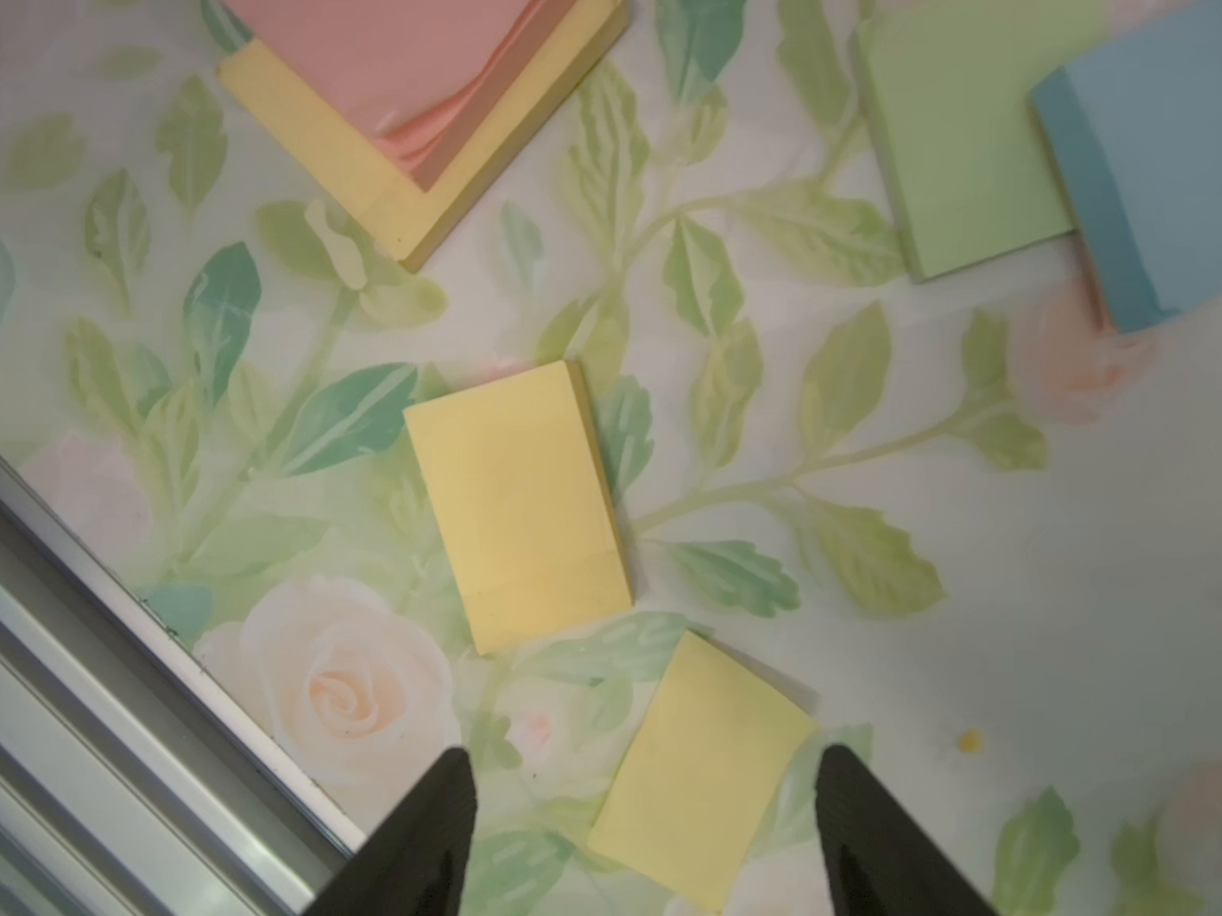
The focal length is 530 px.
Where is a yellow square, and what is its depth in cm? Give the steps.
Position in the image: (720, 736)
Edge pixels: (634, 738), (767, 806)
Size in the image = √((767 - 634)² + (806 - 738)²) = 149 px
Real size ≈ 5.2 cm
Depth = focal length · real size / size in the image = 530 · 5.2 / 149 = 18.5 cm
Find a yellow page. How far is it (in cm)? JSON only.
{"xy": [409, 216], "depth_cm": 16.8}
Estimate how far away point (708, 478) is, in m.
0.182
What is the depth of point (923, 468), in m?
0.182
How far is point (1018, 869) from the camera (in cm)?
18.8
